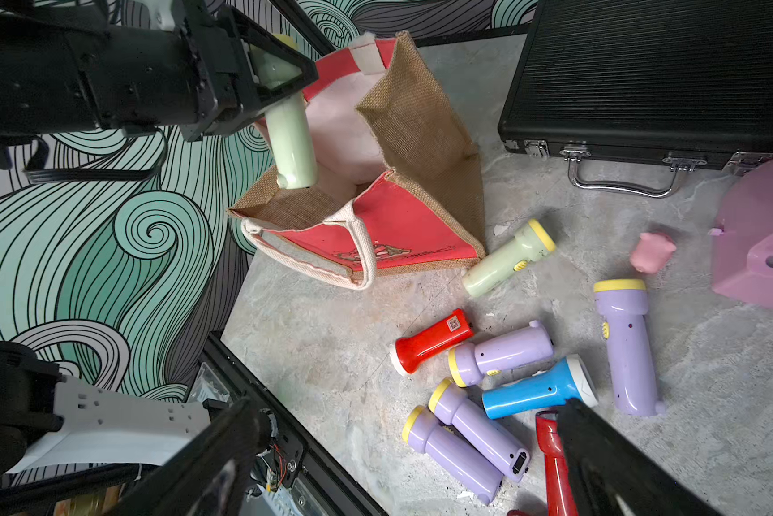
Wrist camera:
> If the red flashlight at pixel (439,337) were slid straight toward the lilac flashlight at pixel (621,294), would it move left or right across the image?
right
> Always grabbing the leftmost remaining item in view, which of the lilac flashlight at pixel (621,294) or the red flashlight at pixel (439,337) gets picked second?
the lilac flashlight
> Which half of the picture (right or left) would you mask so that the part of the black case at pixel (663,68) disappears?
right
